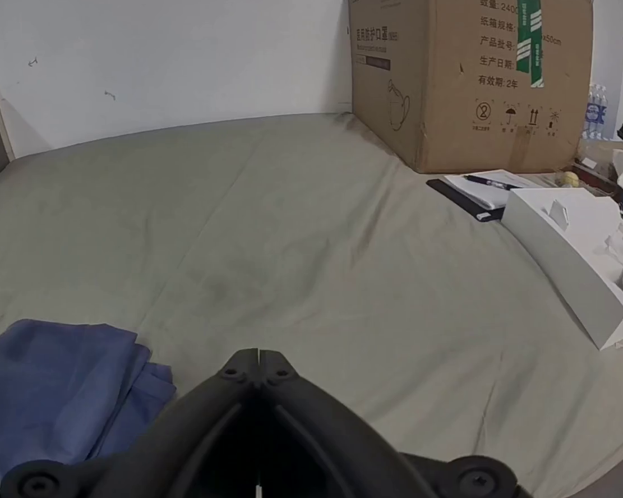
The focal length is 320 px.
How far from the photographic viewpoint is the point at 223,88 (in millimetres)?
1027

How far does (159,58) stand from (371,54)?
741 mm

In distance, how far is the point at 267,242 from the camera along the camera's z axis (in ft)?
1.468

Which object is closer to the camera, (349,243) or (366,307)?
(366,307)

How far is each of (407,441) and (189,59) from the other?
1.203 metres

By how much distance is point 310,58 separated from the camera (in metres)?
1.016

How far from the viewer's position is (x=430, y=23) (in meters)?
0.483

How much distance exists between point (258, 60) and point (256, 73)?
1.92 inches

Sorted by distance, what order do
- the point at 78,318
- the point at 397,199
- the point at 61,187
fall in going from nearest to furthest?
the point at 78,318 < the point at 397,199 < the point at 61,187

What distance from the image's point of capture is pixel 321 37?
0.976 m

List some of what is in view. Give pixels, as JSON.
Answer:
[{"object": "blue short-sleeved shirt", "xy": [49, 382]}]

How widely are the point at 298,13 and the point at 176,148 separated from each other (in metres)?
0.649

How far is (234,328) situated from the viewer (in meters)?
0.322

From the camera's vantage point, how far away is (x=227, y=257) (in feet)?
1.365

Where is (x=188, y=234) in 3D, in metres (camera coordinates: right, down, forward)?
(-0.185, -0.020, 0.458)

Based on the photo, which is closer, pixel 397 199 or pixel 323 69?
pixel 397 199

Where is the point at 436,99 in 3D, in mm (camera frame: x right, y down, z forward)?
(263, -291, 574)

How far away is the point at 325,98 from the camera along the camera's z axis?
1.110m
